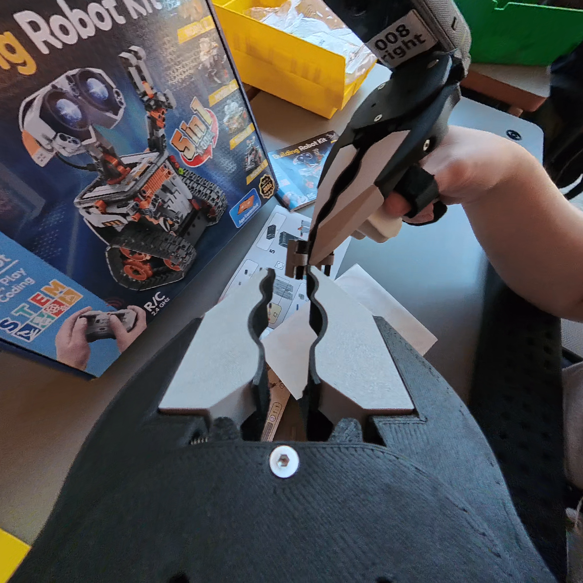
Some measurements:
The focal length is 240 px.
1. In this picture, how far from the camera is the spot at pixel (211, 516)? A rough figure will do. Don't use digits.
four centimetres
2. Check whether the distance from the camera to the spot at pixel (70, 46) exceeds 10 centimetres. Yes or no?
yes
3. What's the z-distance of the spot at pixel (405, 512) from the camera? A rough figure will do. Don't use digits.
four centimetres
